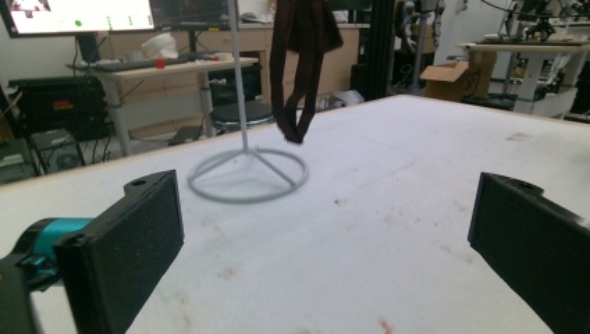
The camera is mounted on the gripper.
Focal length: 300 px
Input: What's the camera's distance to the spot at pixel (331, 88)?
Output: 3553 mm
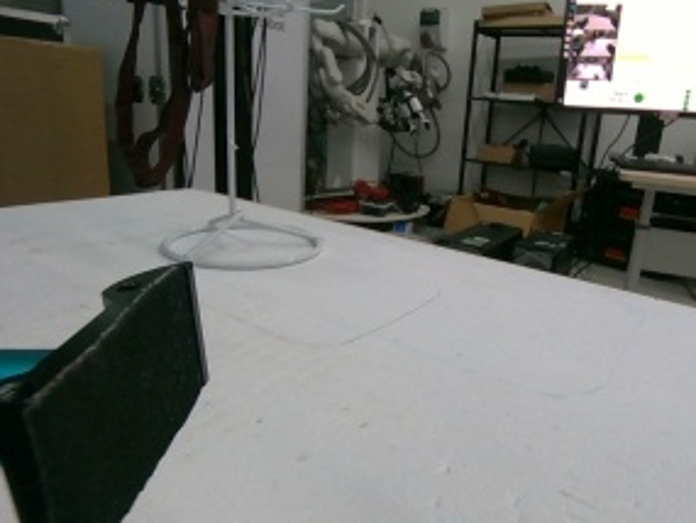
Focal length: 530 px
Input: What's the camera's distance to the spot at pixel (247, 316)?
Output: 338 mm
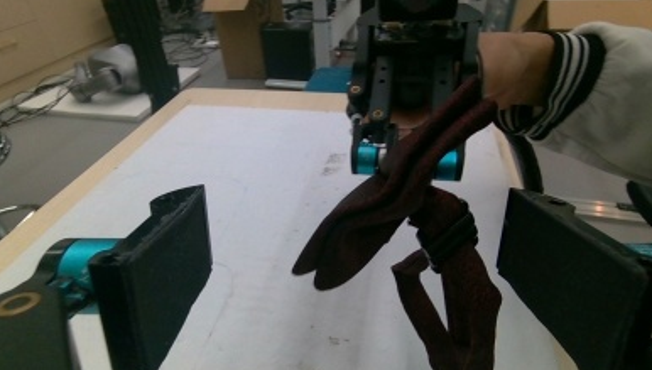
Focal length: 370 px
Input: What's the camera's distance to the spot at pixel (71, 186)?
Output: 495 mm
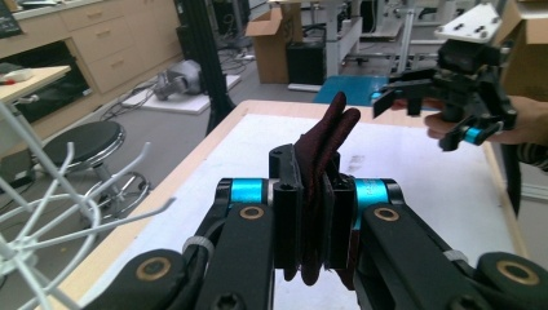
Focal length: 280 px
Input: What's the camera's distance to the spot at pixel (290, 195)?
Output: 82 mm
